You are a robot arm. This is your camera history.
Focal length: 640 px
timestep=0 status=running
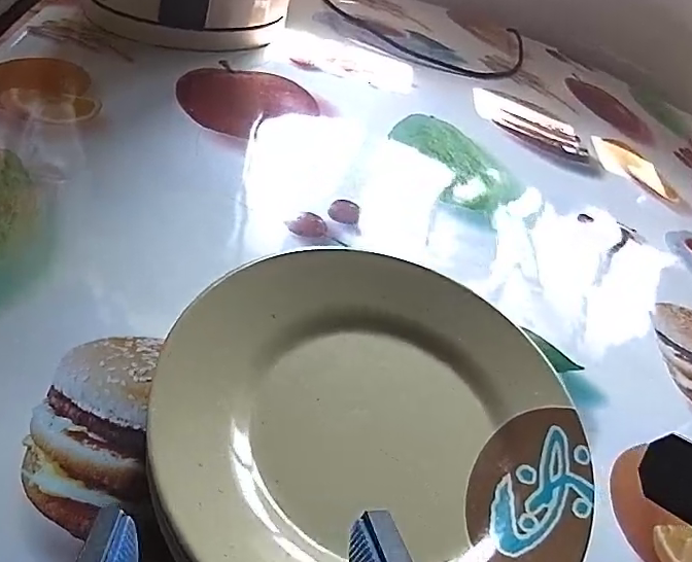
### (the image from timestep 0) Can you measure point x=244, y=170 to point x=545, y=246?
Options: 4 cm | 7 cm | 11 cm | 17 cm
17 cm

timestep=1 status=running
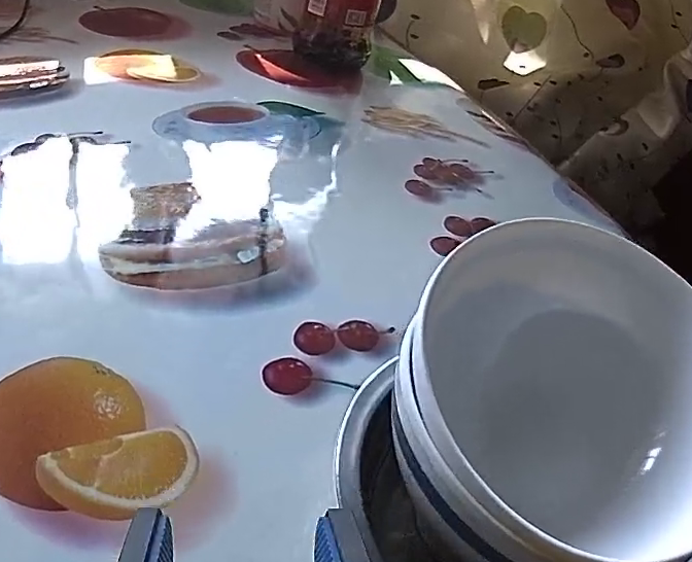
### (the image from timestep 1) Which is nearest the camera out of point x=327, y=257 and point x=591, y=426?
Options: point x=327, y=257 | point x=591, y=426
point x=591, y=426

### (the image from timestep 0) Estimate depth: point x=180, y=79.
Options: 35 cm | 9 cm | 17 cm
35 cm

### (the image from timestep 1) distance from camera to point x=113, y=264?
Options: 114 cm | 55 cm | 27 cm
27 cm

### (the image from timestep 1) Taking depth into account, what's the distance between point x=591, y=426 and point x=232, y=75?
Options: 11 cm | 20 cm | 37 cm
37 cm

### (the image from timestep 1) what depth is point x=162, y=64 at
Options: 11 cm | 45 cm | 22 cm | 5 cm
45 cm

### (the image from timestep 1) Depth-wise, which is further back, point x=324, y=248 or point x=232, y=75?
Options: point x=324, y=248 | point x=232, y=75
point x=232, y=75

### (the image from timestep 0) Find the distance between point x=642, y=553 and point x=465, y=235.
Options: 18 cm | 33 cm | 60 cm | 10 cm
18 cm

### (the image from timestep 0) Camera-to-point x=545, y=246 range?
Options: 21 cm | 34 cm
34 cm

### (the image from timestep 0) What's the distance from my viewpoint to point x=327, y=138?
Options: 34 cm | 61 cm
34 cm

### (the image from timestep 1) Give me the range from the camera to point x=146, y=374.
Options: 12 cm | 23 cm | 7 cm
23 cm

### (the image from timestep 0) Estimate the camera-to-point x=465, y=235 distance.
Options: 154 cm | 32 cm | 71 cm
32 cm

